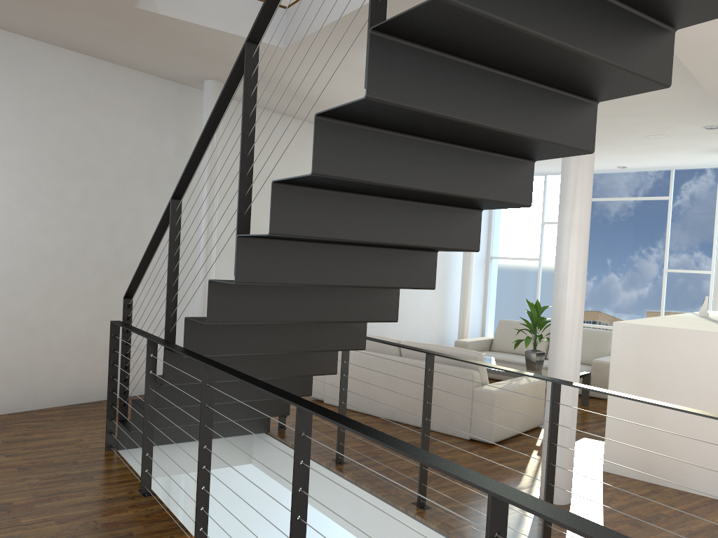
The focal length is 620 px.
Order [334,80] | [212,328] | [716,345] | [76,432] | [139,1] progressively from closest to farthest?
1. [212,328]
2. [716,345]
3. [139,1]
4. [76,432]
5. [334,80]

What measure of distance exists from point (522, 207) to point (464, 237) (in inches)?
10.1

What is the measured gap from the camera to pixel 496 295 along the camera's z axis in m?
8.78

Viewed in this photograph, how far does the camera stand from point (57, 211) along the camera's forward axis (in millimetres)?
4153

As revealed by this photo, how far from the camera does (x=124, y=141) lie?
14.7ft

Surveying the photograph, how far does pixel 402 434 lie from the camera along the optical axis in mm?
4021

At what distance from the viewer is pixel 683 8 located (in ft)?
5.51

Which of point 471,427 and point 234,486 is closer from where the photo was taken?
point 471,427

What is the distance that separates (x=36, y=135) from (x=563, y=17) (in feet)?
11.8

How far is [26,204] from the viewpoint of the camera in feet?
13.1

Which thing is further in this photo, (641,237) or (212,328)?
(641,237)

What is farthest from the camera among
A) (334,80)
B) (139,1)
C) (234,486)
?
(234,486)

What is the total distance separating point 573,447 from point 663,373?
75 cm

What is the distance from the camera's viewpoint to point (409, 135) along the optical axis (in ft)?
6.26

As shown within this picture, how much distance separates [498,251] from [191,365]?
21.6ft

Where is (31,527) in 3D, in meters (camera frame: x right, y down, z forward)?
(-1.26, 0.94, 2.40)

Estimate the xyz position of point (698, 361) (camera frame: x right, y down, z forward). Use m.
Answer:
(1.75, 0.39, 3.20)

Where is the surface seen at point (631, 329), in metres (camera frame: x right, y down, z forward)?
(1.49, 0.24, 3.41)

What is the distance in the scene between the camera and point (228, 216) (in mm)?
5256

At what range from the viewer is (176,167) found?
190 inches

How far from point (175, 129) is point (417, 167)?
11.1 feet

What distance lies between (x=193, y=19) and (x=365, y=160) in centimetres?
227

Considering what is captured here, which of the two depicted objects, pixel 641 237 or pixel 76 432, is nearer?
pixel 76 432
